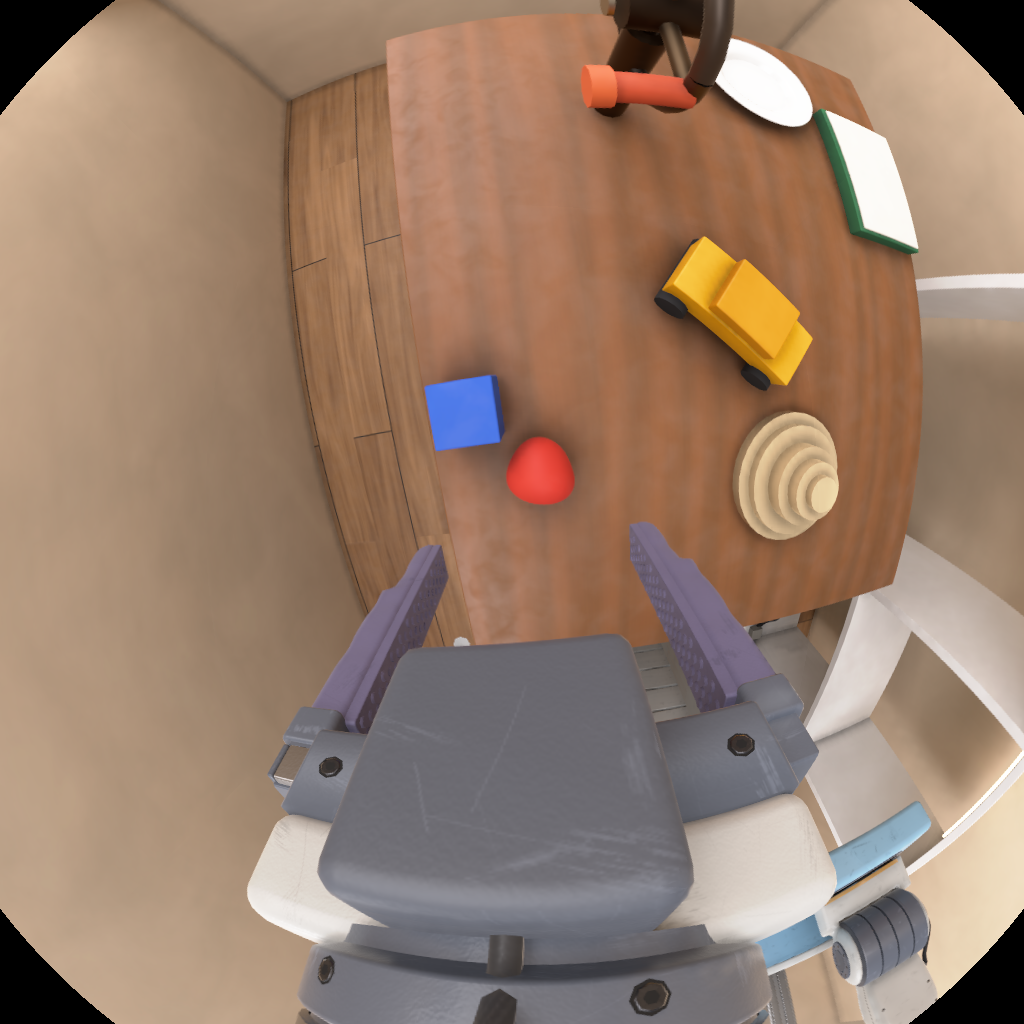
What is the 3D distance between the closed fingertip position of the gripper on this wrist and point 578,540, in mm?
236

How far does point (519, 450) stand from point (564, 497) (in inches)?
2.21

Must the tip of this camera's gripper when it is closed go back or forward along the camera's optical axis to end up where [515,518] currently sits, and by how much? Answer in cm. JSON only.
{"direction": "forward", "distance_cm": 22.3}

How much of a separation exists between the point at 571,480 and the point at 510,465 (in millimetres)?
54

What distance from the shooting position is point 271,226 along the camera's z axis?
869 millimetres

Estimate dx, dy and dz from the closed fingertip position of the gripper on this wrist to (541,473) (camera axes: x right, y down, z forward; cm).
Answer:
(1.3, -4.9, 14.9)

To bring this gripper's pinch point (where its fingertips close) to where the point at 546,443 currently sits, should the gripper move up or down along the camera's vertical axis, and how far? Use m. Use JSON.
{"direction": "up", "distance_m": 0.075}

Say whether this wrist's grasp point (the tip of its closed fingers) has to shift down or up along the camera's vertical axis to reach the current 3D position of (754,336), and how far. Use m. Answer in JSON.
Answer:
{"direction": "up", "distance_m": 0.160}

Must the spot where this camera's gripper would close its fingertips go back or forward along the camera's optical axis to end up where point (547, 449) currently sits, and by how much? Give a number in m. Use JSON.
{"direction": "forward", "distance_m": 0.155}

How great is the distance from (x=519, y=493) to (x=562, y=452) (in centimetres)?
5.1

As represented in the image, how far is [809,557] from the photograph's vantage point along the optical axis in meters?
0.39

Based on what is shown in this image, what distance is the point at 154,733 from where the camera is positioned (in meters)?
0.43

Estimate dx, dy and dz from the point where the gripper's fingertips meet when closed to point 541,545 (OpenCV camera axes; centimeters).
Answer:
(2.0, 1.7, 23.2)

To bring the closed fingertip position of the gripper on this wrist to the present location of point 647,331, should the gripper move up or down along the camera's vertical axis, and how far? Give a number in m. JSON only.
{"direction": "up", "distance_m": 0.185}

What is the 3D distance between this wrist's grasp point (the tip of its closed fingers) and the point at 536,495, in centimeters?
16.2

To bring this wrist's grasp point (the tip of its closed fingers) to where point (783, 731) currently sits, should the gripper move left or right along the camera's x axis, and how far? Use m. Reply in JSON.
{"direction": "right", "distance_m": 0.042}

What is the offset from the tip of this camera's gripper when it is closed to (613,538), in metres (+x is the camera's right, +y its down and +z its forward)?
(0.094, 0.010, 0.226)

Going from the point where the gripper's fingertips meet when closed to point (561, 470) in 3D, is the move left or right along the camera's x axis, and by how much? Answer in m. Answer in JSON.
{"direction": "right", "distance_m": 0.031}

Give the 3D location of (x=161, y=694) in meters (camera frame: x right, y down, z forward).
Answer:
(-0.682, 0.355, 0.481)

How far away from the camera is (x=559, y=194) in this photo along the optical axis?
27.8 cm
